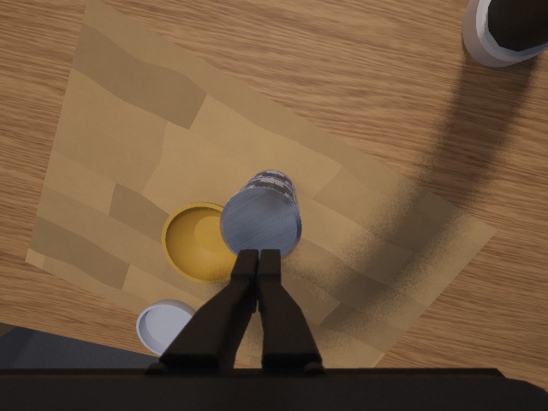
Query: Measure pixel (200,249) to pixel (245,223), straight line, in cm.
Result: 16.5 centimeters.
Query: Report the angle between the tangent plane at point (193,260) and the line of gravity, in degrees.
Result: 38 degrees.
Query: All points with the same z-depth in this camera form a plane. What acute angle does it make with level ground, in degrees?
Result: 16 degrees.
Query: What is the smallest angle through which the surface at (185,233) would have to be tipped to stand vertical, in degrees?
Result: 46 degrees.
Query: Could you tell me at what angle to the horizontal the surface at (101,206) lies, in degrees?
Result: 0 degrees.
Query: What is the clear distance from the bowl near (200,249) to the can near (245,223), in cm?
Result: 0.8 centimeters.
